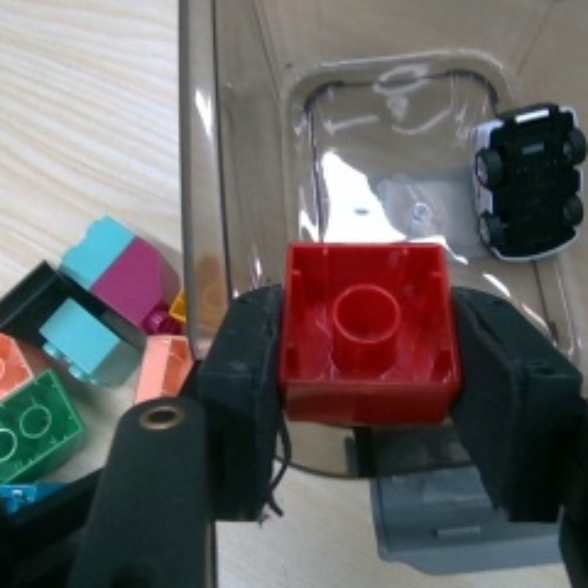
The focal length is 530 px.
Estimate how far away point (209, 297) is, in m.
0.100
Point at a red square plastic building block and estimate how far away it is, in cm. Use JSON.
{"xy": [366, 331], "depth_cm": 10.3}
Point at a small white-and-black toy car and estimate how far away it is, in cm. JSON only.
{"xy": [532, 180], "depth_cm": 22.2}
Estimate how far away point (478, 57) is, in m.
0.293
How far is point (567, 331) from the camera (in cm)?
23.9
